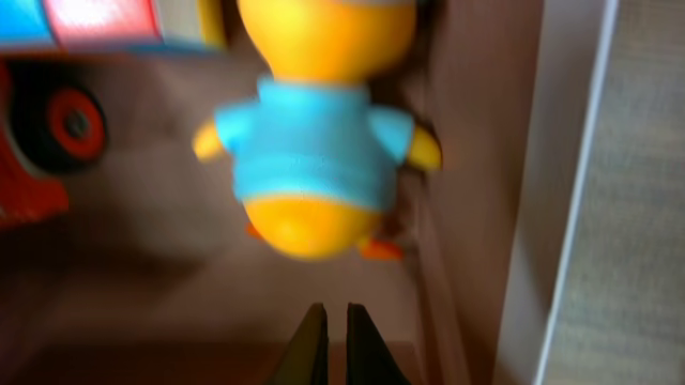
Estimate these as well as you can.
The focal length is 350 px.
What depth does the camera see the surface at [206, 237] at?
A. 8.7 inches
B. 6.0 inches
B.
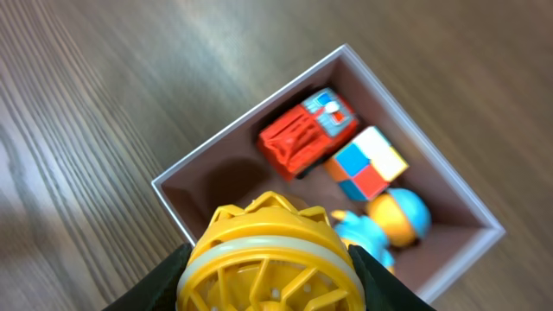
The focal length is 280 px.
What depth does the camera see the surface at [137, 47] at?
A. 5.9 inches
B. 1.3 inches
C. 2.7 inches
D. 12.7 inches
D.
